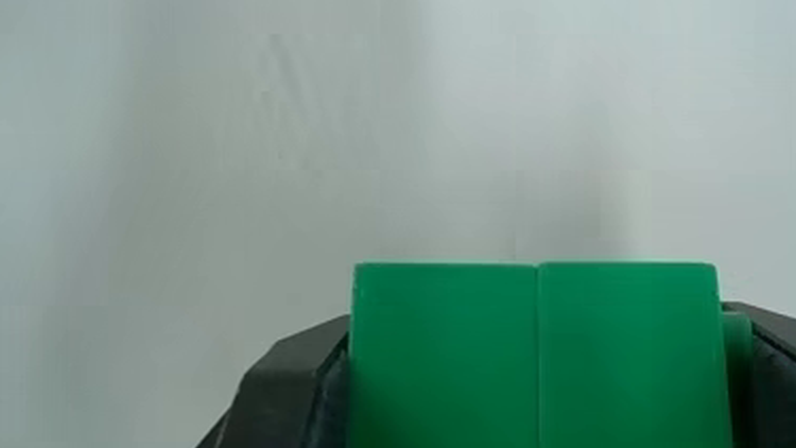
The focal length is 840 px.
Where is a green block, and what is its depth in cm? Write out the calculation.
Position in the image: (635, 429)
Edges: (539, 423), (728, 420)
Size in the image = √((728 − 539)² + (423 − 420)²) = 189 px
True size ≈ 1.8 cm
Distance from the camera = focal length × true size ÷ size in the image = 840 × 1.8 ÷ 189 = 8.0 cm
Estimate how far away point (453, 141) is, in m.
0.159
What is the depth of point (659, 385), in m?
0.083
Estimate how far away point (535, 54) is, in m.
0.167
